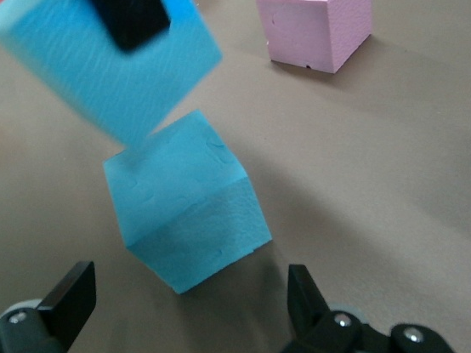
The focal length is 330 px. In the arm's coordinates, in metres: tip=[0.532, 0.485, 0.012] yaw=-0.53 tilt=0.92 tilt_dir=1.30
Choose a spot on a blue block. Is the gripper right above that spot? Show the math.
Blue block: at (190, 217)
Going straight down, the gripper lands at: (211, 288)
Offset right in the image ≈ 0.009 m (as if seen from straight overhead; perspective puts the point's pixel left of the landing spot)
Offset up in the image ≈ 0.010 m
Image right, in the arm's axes = (cos(yaw), sin(yaw)) = (cos(-0.53), sin(-0.53)) = (0.863, -0.506)
Image up, in the arm's axes = (-sin(yaw), cos(yaw)) = (0.506, 0.863)
Move = offset right * image right + offset up * image up = 0.009 * (0.863, -0.506) + 0.010 * (0.506, 0.863) = (0.013, 0.004) m
New position = tip + move = (0.532, 0.485) + (0.013, 0.004) = (0.545, 0.489) m
Length of the move = sqrt(0.013^2 + 0.004^2) = 0.014 m
Lined up (within 0.02 m)? 0.014 < 0.02, so yes
